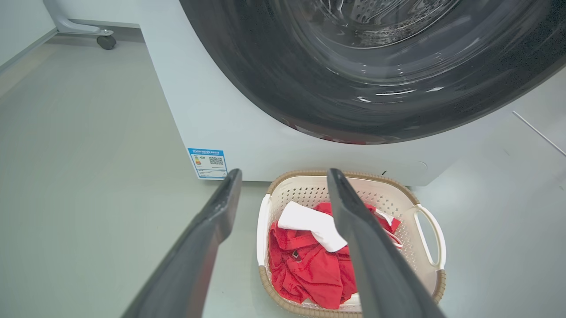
Input: Give the 3D distance separating the spot at (265, 176) and the spot at (88, 280). Use millimeters.
Output: Around 406mm, point to point.
Input: Which has the lower depth value, the spot at (101, 90) or the spot at (148, 184)?
Output: The spot at (148, 184), by the look of it.
Input: How far off is the spot at (261, 48) from whoever took this picture? Use millimeters.
Output: Maybe 266mm.
Input: Which sits further from the lens, the spot at (265, 176) or the spot at (248, 81)?
Output: The spot at (265, 176).
Input: Estimate the distance from the camera to the spot at (111, 240). Use millimeters.
Output: It's about 443mm away.
